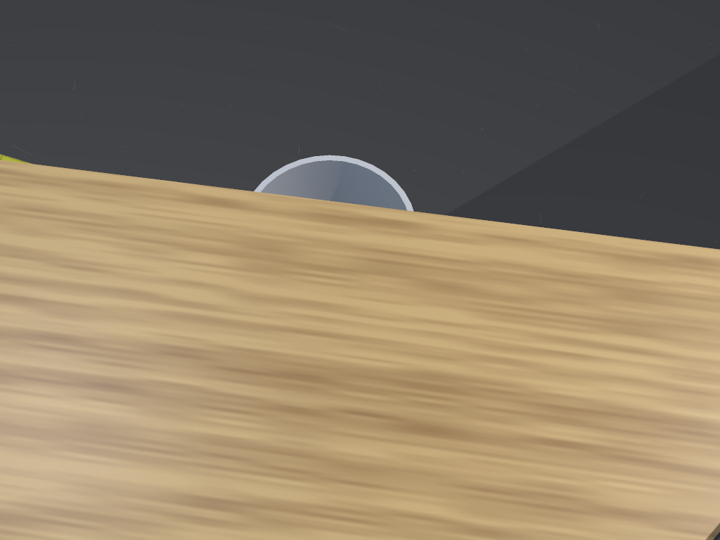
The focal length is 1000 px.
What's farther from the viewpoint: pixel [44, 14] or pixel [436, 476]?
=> pixel [44, 14]
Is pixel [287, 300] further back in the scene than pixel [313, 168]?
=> no
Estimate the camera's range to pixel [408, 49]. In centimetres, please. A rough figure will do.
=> 145
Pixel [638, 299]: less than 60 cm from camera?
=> yes
